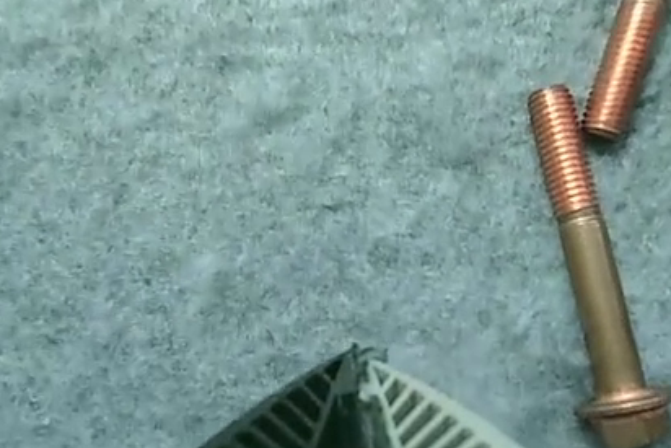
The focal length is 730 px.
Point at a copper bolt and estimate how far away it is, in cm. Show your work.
Position in the image: (626, 409)
Edges: (532, 131), (641, 447)
Size in the image = √((641 − 532)² + (447 − 131)²) = 334 px
Physical size ≈ 6.8 cm
Distance from the camera = focal length × physical size / size in the image = 730 × 6.8 / 334 = 14.9 cm
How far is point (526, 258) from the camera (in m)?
0.16
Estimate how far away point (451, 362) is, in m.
0.16
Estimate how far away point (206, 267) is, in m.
0.17
